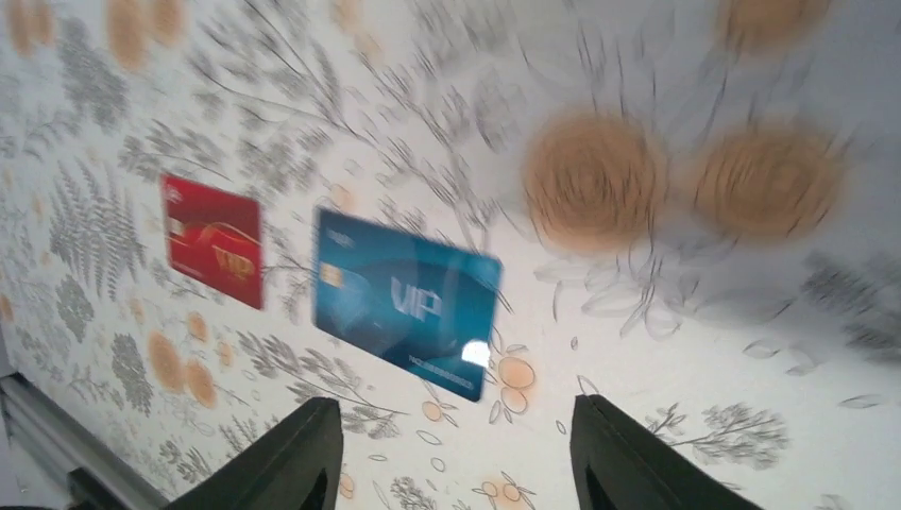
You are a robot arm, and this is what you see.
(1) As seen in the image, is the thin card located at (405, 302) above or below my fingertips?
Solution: The thin card located at (405, 302) appears above the fingertips in the image.
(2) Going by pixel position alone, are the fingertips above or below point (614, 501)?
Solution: In the frame, the fingertips are above point (614, 501).
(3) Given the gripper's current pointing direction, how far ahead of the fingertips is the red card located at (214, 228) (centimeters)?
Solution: 13.9 centimeters in the pointing direction.
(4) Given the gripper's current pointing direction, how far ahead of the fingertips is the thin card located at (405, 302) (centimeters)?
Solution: 7.5 centimeters in the pointing direction.
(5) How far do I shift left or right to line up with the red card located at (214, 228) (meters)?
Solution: 0.126 meters left or so.
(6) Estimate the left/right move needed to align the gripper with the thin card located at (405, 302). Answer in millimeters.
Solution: I'd say 22 millimeters left.
